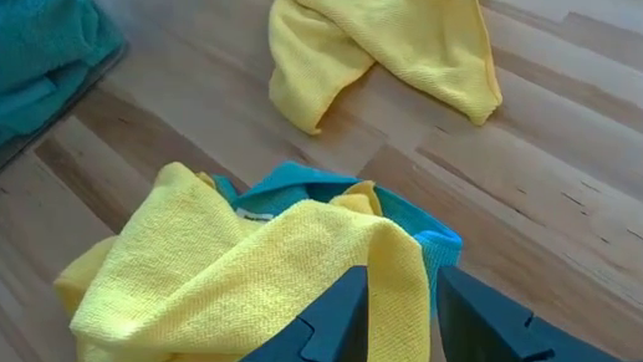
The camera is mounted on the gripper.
**For the yellow microfiber towel near (x=185, y=289), what's the left/right correction for the gripper? I need it in mm.**
99 millimetres left

**The gripper tips — how far from the teal microfiber towel near (x=40, y=34)? I need it in mm.**
365 millimetres

**Estimate how much forward motion is left before the fingertips draw level with the yellow microfiber towel near (x=185, y=289). I need it in mm.**
72 millimetres

